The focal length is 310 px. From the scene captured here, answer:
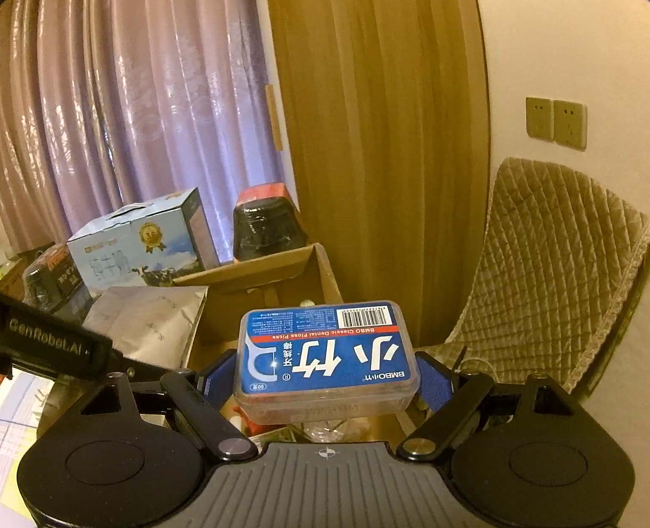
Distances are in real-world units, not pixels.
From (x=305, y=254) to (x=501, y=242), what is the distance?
485mm

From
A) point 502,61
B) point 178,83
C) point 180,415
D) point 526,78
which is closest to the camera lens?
point 180,415

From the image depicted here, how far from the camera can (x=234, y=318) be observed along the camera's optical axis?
0.45 metres

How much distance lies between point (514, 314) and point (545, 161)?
344 mm

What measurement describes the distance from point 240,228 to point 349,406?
0.42 meters

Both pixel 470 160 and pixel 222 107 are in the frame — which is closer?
pixel 470 160

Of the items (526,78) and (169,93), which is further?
(169,93)

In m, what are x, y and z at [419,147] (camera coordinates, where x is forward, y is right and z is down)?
(0.677, 0.218, -0.273)

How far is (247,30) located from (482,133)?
110.6 centimetres

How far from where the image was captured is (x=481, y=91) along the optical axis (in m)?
0.62

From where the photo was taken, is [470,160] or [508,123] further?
[470,160]

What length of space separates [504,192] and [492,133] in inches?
7.42

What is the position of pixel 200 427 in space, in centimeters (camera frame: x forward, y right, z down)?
(6.1, -2.9, 3.7)

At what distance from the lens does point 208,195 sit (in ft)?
4.64

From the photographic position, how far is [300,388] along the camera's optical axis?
113 mm

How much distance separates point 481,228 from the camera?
0.81 meters

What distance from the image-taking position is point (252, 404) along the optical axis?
0.369ft

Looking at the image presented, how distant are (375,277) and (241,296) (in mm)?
459

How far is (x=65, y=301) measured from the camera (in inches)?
19.83

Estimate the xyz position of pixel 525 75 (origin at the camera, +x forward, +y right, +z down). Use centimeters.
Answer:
(48.8, 43.0, -41.4)

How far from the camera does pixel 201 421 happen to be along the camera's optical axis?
2.51 inches

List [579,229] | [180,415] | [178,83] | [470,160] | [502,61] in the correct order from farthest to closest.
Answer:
[178,83]
[470,160]
[502,61]
[579,229]
[180,415]

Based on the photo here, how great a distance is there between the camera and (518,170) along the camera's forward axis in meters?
0.56
